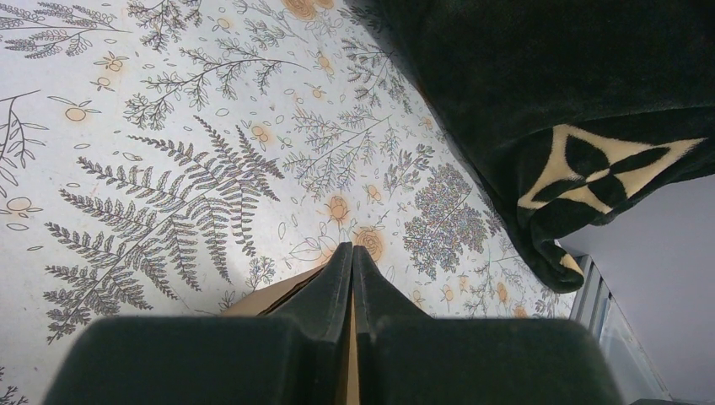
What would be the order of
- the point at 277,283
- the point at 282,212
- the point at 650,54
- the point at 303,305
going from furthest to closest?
the point at 650,54 > the point at 282,212 > the point at 277,283 > the point at 303,305

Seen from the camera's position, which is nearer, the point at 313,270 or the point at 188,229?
the point at 188,229

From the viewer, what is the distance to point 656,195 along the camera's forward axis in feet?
1.641

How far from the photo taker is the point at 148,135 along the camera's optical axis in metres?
0.214

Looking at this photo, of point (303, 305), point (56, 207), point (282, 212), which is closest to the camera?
point (303, 305)

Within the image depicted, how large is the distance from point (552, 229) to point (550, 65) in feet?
0.599

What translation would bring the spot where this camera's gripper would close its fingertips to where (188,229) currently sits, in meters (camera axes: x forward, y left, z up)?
(0.060, 0.097, 0.005)

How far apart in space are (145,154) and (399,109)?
0.258 metres

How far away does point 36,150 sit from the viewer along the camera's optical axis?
0.177 m

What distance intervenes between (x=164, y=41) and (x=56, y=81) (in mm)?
73

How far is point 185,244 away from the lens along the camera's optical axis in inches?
8.11

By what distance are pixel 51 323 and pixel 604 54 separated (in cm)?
43.1

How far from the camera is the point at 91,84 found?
0.203m

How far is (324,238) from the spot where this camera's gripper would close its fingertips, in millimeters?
122

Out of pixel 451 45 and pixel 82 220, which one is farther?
pixel 451 45

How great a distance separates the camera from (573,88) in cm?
33.6

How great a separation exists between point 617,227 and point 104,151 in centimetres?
64.1

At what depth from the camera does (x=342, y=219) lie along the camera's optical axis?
0.941ft

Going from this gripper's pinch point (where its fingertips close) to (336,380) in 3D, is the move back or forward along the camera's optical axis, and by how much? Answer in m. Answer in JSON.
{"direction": "back", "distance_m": 0.094}

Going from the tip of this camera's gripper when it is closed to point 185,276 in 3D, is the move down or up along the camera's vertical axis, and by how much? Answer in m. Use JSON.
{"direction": "down", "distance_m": 0.020}

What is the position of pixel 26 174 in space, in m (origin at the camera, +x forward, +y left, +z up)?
(0.172, 0.159, 0.015)

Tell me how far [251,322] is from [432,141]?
1.307ft

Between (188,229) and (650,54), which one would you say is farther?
(650,54)

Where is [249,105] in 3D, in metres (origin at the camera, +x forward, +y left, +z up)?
(0.269, 0.081, 0.075)

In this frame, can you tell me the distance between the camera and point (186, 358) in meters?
0.031

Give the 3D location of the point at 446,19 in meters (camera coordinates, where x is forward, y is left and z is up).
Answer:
(0.355, -0.086, 0.184)

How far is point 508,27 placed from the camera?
0.334 meters
